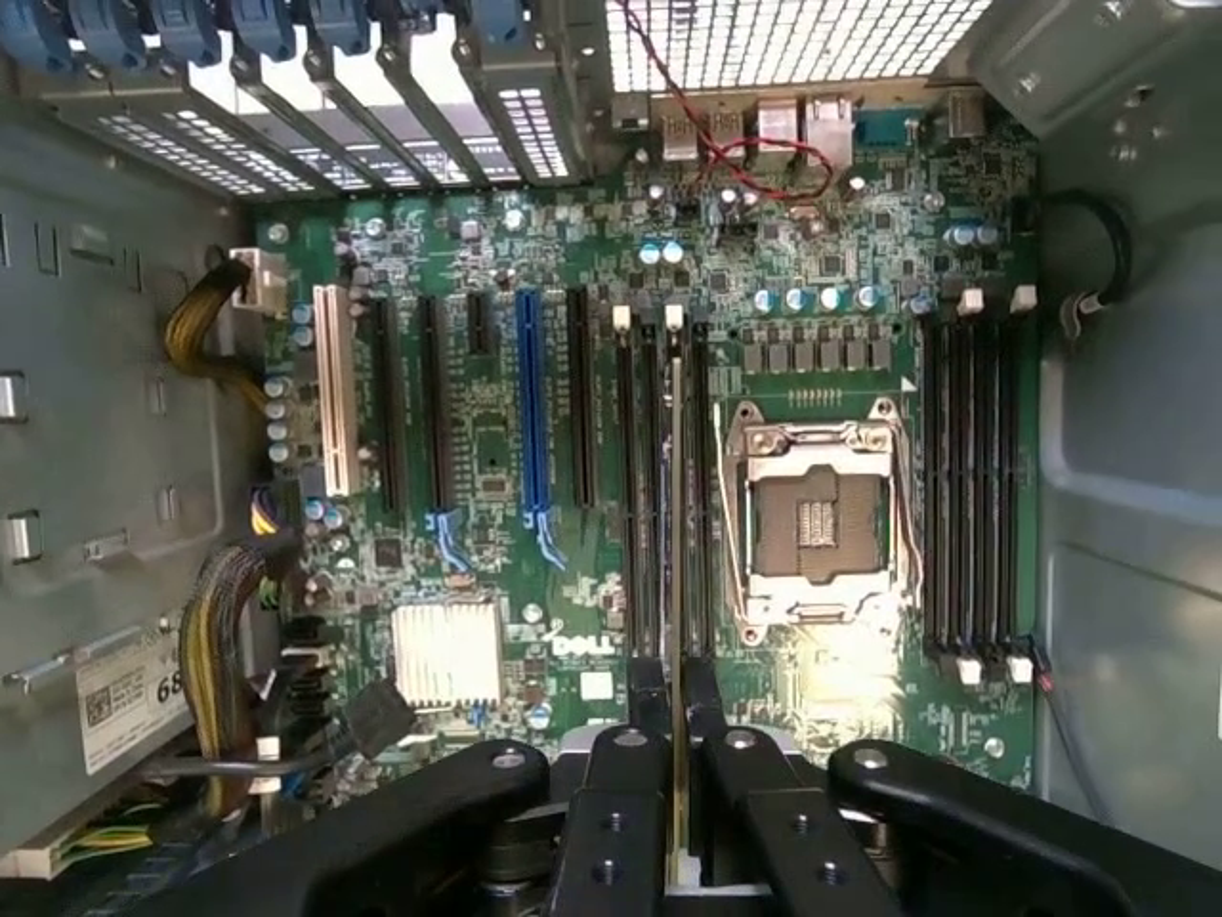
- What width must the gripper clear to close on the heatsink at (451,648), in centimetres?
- roughly 4.5 cm
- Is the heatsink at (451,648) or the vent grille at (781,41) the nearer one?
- the vent grille
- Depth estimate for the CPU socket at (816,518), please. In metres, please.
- roughly 0.311 m
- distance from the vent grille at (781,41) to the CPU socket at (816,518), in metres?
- roughly 0.176 m
